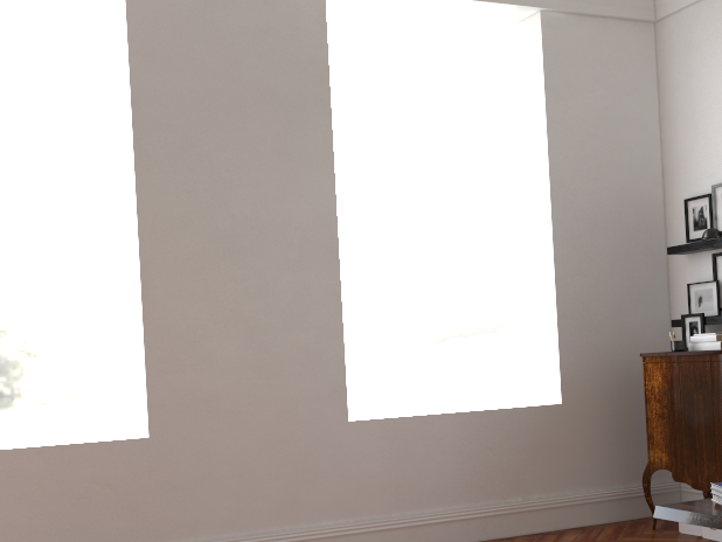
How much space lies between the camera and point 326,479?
6450 millimetres

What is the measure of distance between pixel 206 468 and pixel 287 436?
0.55 m

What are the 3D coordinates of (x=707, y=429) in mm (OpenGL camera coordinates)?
(2150, -982, -6347)

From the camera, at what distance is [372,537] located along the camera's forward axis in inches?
257

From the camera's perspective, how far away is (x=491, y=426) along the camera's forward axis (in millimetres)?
6969

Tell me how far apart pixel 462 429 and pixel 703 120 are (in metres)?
2.78

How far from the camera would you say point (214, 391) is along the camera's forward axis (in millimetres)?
6215

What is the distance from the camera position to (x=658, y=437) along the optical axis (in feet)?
22.5

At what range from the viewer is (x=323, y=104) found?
6695 mm

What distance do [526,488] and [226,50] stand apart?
11.5 feet

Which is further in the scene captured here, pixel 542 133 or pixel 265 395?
pixel 542 133

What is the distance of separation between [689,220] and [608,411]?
1.49 metres

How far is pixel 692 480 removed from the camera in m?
6.47

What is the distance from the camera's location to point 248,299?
6362 millimetres

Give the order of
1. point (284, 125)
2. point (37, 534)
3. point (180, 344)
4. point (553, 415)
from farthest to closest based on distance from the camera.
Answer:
point (553, 415), point (284, 125), point (180, 344), point (37, 534)

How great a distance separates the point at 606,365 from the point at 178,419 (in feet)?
10.3

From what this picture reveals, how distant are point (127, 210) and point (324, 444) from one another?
6.16ft

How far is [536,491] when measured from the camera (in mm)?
7071

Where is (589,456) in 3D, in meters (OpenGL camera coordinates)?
(1.63, -1.32, -7.27)

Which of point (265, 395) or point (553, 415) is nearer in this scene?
point (265, 395)

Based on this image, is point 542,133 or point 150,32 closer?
point 150,32

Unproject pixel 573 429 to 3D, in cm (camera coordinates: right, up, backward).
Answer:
(150, -112, -724)

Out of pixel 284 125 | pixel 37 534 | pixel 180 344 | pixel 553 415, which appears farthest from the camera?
pixel 553 415
